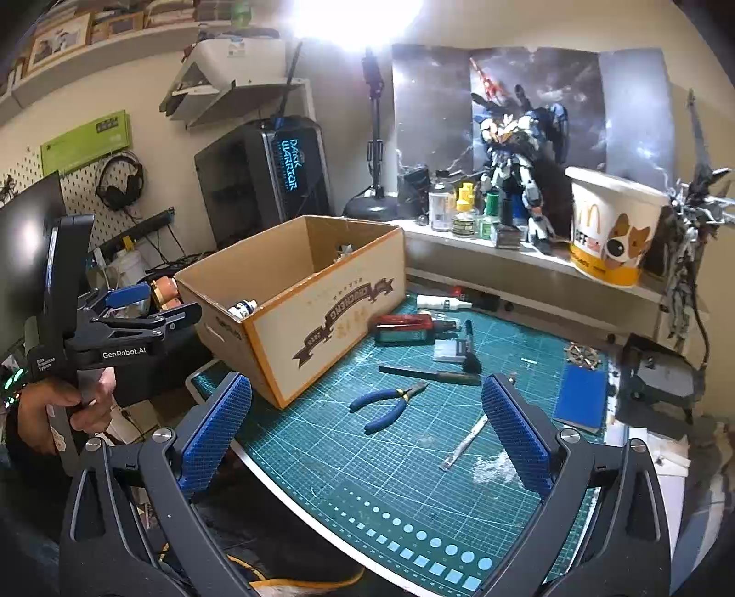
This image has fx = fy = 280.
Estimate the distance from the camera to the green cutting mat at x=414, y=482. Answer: 25.7 centimetres
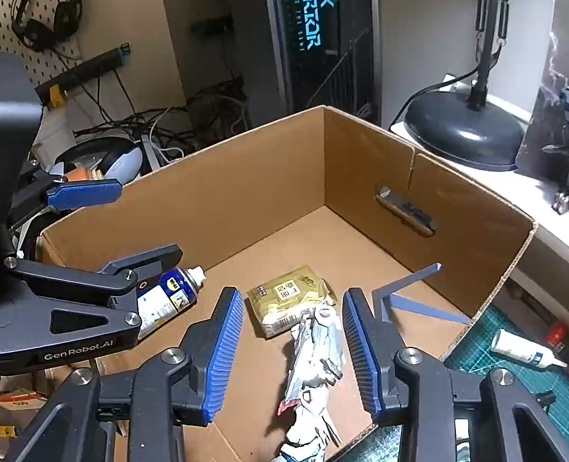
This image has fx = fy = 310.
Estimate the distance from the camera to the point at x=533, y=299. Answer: 28.7 centimetres
